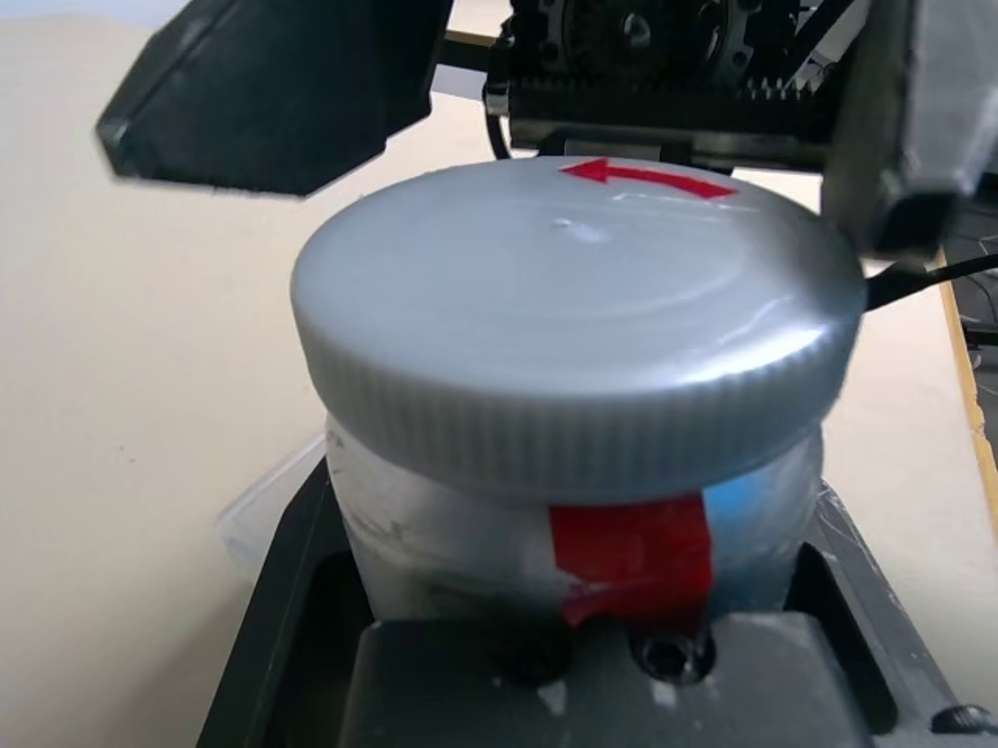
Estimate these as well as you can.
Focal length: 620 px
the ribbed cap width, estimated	2 in
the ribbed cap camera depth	2 in
